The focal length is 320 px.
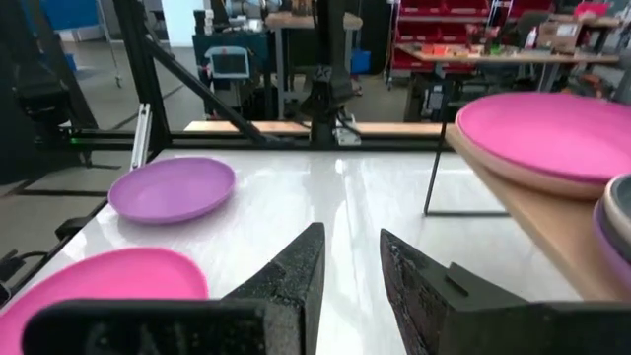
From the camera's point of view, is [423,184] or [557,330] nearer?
[557,330]

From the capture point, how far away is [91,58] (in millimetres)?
4603

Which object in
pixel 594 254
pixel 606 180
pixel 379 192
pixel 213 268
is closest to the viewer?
pixel 594 254

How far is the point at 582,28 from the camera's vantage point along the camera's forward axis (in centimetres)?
292.4

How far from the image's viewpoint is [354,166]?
619mm

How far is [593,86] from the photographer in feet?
7.668

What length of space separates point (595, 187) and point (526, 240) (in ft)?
0.763

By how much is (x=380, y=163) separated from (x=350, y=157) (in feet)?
0.201

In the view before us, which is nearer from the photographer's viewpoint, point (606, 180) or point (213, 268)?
point (606, 180)

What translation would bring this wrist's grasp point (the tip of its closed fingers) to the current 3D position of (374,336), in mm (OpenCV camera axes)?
(47, 139, 209)

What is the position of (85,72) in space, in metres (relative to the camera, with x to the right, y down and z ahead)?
(-3.049, -1.415, 4.165)

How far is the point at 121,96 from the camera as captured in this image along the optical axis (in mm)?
3729

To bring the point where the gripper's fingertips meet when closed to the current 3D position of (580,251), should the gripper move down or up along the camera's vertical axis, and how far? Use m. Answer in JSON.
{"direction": "down", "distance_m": 0.030}

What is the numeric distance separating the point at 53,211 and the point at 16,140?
0.601 meters

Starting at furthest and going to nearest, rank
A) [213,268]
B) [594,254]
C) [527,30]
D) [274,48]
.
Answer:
[527,30], [274,48], [213,268], [594,254]

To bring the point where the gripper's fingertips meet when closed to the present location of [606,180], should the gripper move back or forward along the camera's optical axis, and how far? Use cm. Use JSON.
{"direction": "forward", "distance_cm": 12.3}

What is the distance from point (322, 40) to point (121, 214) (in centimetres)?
45.2

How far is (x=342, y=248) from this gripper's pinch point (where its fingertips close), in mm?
328

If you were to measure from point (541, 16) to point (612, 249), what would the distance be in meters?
3.634

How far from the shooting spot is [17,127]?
78.61 inches

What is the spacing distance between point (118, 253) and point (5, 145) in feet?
7.775

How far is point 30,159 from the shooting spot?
2105mm

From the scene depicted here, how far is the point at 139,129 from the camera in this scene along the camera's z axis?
0.623m

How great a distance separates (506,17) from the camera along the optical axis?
325.2 cm

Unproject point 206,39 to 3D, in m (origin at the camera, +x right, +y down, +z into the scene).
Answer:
(-0.852, -1.085, 2.464)

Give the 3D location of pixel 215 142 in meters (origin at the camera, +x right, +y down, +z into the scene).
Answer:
(-0.217, -0.080, 0.687)

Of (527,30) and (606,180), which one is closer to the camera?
(606,180)
